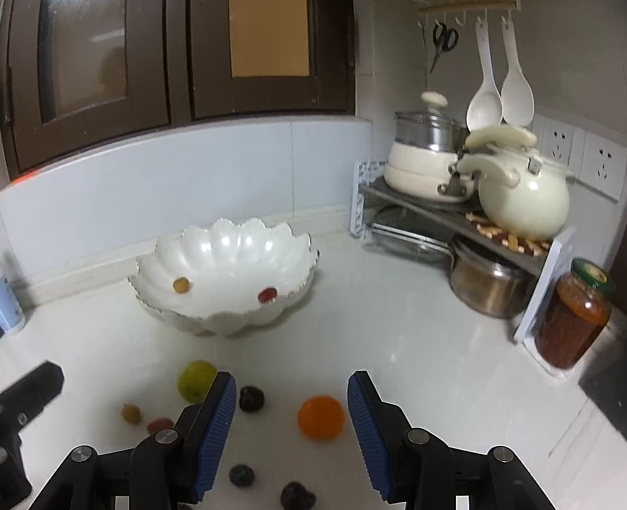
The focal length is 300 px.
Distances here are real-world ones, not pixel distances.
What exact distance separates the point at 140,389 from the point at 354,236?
0.52 meters

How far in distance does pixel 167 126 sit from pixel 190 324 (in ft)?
1.30

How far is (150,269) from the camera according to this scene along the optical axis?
43.6 centimetres

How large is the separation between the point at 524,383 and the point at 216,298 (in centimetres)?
46.5

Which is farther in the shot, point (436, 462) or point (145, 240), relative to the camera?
point (145, 240)

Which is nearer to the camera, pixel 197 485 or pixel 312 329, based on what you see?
pixel 197 485

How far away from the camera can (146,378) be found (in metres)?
0.30

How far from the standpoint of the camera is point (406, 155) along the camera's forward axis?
481 mm

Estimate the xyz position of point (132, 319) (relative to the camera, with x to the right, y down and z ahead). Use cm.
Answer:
(-28.1, 9.2, 40.1)

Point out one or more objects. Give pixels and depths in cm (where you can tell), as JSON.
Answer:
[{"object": "jar", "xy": [573, 318]}, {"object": "orange", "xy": [321, 417], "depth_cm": 24.5}]

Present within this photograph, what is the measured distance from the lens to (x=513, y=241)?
0.36m

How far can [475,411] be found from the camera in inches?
10.71

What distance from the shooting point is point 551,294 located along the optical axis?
1.067ft

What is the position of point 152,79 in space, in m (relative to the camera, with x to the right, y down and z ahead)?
(-0.289, -0.345, 0.440)

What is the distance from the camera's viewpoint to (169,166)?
473 millimetres

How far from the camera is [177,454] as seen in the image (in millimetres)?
62

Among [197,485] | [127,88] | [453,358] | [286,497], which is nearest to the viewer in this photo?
[197,485]

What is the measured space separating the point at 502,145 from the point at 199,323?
0.47 metres
